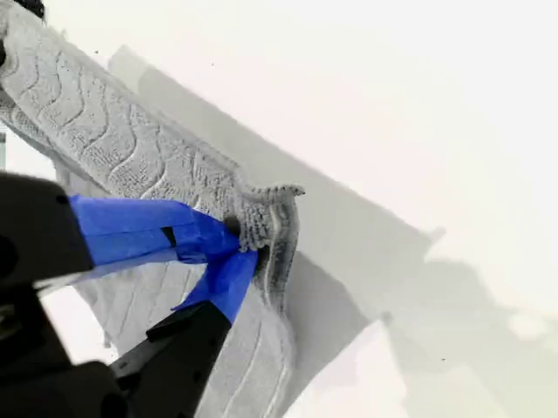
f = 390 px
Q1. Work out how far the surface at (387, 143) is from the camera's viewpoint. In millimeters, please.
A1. The surface at (387, 143) appears at a camera distance of 167 mm.

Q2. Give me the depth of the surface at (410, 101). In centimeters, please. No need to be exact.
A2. Along the camera's viewing axis, the surface at (410, 101) is 16 cm out.

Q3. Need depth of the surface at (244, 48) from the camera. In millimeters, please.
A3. The surface at (244, 48) appears at a camera distance of 211 mm.

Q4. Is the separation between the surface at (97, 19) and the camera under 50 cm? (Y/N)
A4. Y

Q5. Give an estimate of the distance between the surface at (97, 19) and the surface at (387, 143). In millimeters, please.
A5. A straight line from the surface at (97, 19) to the surface at (387, 143) would be 247 mm long.

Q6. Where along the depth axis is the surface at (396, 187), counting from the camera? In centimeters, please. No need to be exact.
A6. The distance between the lens and the surface at (396, 187) is 17 cm.

